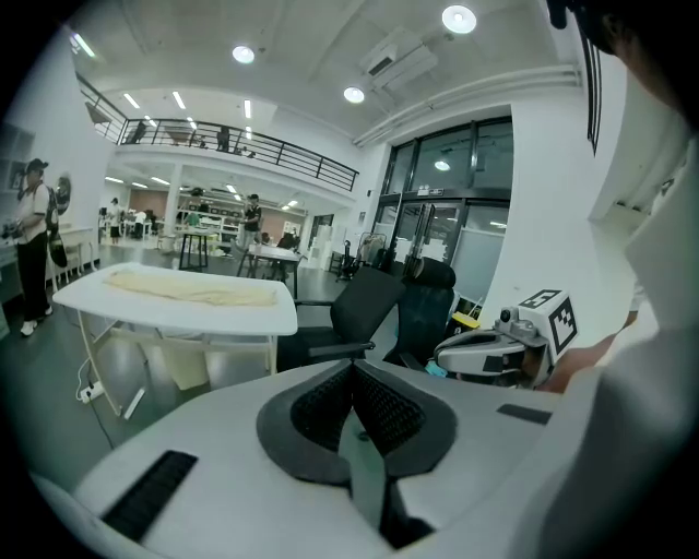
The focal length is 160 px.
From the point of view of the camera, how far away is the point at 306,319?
7.574 ft

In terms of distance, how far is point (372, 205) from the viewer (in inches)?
187.26

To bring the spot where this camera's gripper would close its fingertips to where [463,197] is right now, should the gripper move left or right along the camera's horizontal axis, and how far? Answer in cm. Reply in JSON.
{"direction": "right", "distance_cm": 217.4}

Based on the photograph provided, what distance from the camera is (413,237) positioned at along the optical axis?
367.5 cm

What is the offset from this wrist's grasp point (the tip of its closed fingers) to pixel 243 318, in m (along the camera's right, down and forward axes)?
(-0.425, 0.099, 0.456)

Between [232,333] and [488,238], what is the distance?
351.9 cm

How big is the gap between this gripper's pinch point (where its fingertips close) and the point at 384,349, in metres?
2.19

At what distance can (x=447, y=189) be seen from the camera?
2923 mm

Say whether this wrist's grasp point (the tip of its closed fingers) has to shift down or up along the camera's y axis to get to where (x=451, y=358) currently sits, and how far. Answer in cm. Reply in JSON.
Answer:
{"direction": "down", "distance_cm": 3.7}

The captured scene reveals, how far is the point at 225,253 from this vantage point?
15.219 feet

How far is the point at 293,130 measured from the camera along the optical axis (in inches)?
157.25

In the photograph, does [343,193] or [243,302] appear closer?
[243,302]

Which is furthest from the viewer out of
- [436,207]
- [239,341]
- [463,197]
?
[436,207]

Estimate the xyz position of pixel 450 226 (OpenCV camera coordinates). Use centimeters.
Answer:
(201.6, -106.6, 296.7)

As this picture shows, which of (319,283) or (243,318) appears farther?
(319,283)

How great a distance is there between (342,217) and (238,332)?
6.11 m

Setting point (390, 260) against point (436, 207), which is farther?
point (390, 260)

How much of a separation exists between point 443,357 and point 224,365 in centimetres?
156.3

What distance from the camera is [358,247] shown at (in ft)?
16.06

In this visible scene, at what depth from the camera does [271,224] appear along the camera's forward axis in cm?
695.3

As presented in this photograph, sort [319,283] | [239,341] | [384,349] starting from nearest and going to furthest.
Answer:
[239,341]
[384,349]
[319,283]

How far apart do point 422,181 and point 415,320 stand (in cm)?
412.9

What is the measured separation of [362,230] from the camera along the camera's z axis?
16.203 ft

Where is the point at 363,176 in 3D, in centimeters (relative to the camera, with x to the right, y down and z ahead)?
(42.7, -354.1, 513.7)

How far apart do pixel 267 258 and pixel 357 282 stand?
1426 mm

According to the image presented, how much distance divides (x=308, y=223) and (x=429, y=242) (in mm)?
6000

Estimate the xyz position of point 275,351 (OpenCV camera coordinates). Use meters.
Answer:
(-0.347, 0.334, 0.692)
